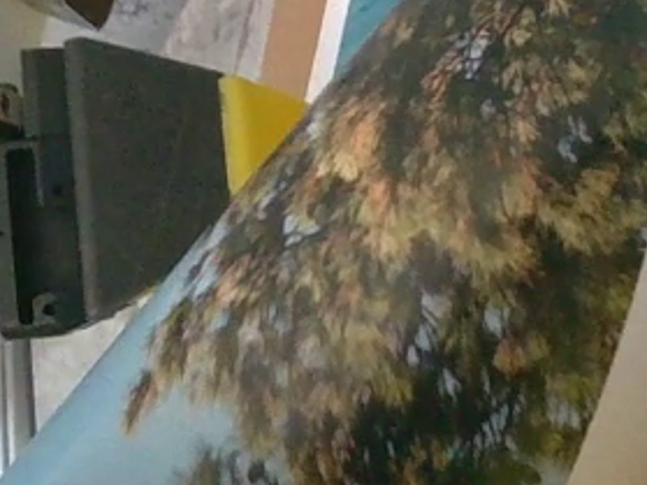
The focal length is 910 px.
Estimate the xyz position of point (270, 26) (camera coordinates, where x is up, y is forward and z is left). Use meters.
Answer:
(0.100, 0.412, 0.025)

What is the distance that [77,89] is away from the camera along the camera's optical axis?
189 millimetres

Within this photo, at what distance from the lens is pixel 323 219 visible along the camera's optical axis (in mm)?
106

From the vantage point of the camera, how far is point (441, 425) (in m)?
0.095

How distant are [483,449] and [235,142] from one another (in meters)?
0.108

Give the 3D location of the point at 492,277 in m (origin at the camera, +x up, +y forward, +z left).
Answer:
(-0.003, 0.095, -0.017)

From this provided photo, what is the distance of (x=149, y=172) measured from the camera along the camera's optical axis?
188mm

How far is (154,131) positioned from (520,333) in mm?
114

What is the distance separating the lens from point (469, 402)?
0.312 feet

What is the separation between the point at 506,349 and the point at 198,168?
0.353 ft

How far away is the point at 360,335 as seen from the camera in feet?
0.323

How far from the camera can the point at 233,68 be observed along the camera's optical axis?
44.3cm

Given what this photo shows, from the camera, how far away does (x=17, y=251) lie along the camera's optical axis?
0.198m

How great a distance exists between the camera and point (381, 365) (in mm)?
97

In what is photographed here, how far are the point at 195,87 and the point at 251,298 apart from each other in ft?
0.308

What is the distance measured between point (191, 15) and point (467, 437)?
0.470m

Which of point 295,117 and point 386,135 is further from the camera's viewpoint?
point 295,117

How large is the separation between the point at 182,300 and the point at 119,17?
0.519 m

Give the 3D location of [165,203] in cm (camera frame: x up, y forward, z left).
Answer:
(0.8, 18.8, 3.3)
